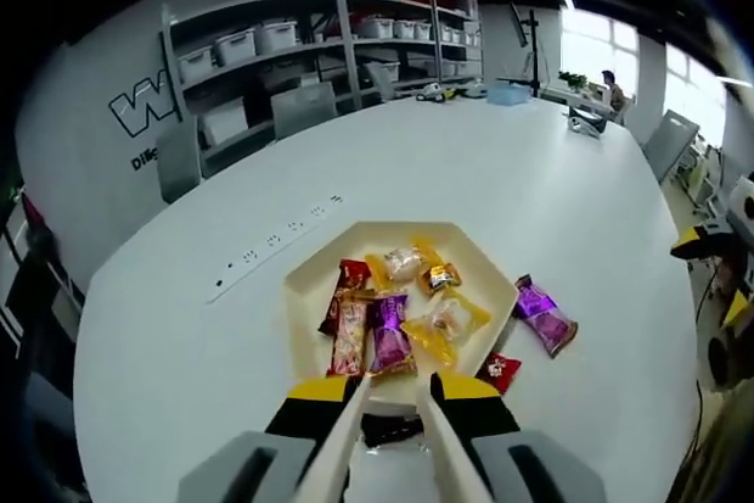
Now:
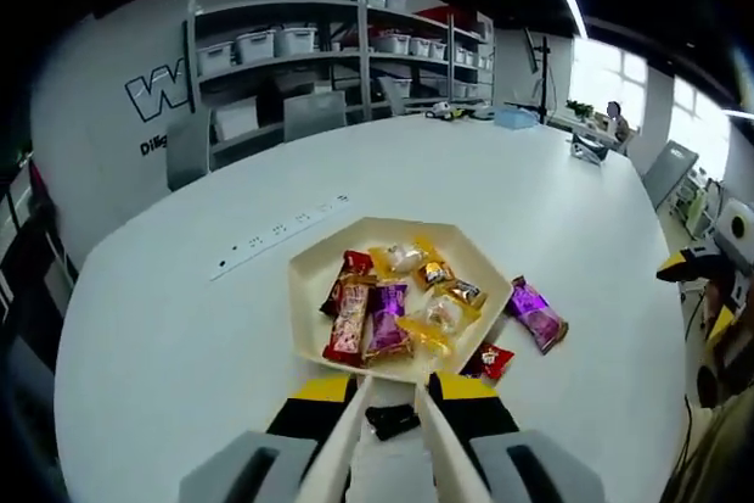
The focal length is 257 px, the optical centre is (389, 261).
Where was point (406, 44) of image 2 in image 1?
[390, 28]
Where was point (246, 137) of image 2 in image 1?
[237, 138]
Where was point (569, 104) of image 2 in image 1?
[562, 75]
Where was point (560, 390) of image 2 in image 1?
[569, 395]
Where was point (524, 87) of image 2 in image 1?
[515, 61]
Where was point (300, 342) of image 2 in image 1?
[301, 366]
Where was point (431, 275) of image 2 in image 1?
[435, 280]
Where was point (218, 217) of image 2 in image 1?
[212, 231]
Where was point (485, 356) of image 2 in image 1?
[492, 368]
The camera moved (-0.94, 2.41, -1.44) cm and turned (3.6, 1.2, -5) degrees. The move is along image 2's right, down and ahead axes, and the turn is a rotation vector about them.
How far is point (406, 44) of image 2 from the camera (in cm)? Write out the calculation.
Same point in image 1: (390, 28)
Lens distortion: too large to triangulate
Estimated depth ≈ 206.8 cm
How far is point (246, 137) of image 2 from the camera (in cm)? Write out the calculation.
Same point in image 1: (237, 138)
Lens distortion: too large to triangulate
Estimated depth ≈ 151.7 cm
